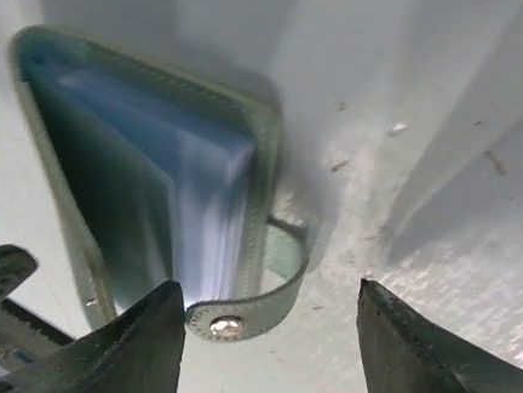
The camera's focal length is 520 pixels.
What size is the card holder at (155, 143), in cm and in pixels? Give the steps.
True size ≈ 8.8 cm
Edge pixels: (131, 52), (222, 340)
Size in the image = √((222 - 131)² + (340 - 52)²) = 302 px
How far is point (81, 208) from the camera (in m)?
0.161
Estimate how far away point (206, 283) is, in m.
0.162
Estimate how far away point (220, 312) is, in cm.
15.6
